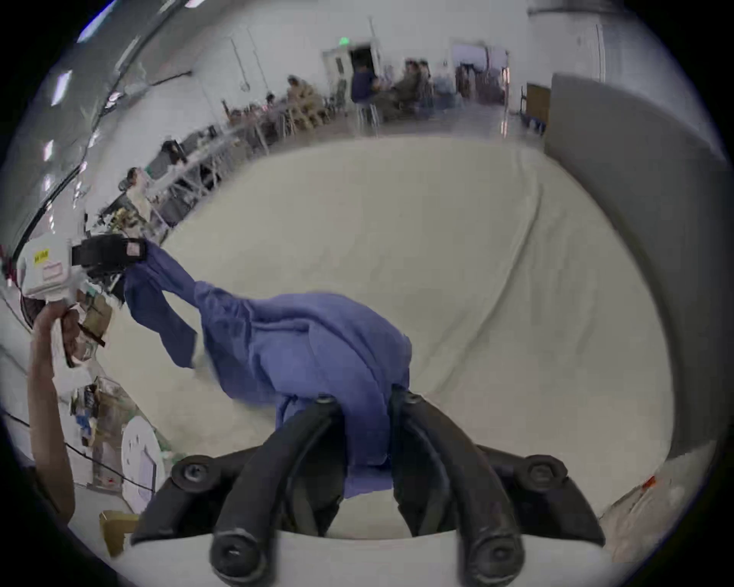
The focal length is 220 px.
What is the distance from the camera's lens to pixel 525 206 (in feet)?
1.513

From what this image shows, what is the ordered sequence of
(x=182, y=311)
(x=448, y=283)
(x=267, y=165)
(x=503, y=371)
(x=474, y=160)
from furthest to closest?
1. (x=267, y=165)
2. (x=474, y=160)
3. (x=182, y=311)
4. (x=448, y=283)
5. (x=503, y=371)

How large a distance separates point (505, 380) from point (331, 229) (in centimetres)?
47.2

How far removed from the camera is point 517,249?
1.256 ft

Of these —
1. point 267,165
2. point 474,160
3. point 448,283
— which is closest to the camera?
point 448,283

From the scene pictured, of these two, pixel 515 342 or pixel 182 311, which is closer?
pixel 515 342

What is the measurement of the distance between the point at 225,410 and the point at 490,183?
0.861 m

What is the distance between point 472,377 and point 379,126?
13.759 ft

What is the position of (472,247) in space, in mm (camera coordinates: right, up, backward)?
(214, 94, -403)

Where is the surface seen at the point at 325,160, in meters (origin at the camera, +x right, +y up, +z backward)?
(-0.184, 0.593, -0.838)

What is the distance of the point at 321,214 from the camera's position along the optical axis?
0.554m

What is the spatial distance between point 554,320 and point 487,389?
184 millimetres

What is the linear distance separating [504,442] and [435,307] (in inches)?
9.30

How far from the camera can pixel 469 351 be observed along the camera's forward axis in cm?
29.2

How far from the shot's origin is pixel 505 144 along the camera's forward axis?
0.779 metres

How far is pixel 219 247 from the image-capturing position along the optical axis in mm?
573

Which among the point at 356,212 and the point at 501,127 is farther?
the point at 501,127

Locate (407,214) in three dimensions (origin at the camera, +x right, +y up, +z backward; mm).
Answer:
(98, 191, -494)

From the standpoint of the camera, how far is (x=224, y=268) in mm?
502

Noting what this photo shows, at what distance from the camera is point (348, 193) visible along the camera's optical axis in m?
0.600

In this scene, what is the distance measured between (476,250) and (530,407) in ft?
1.002

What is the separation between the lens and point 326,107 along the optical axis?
384.2 centimetres

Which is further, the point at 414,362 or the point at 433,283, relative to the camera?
the point at 433,283
